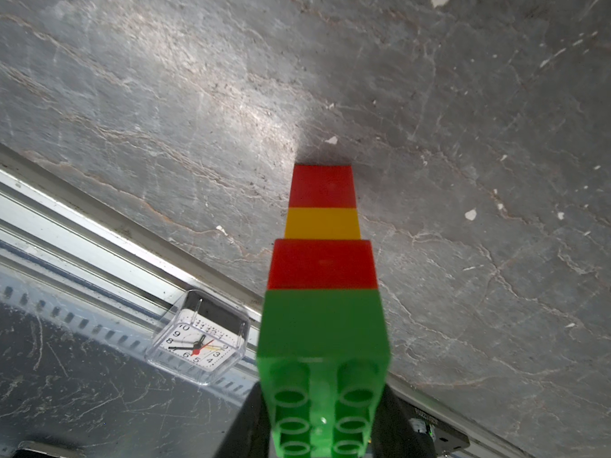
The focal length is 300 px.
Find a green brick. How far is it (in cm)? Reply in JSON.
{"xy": [323, 353], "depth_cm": 7.1}
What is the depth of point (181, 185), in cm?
17.5
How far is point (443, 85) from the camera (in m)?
0.143
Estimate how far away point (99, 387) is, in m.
0.318
